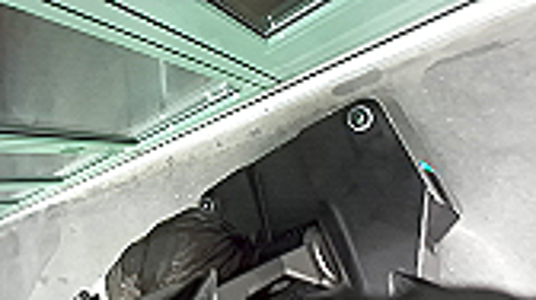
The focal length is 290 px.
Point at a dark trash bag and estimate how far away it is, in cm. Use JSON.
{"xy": [193, 244], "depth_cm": 52.8}
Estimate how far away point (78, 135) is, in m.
1.263
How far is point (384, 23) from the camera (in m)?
0.802
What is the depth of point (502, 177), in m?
0.718
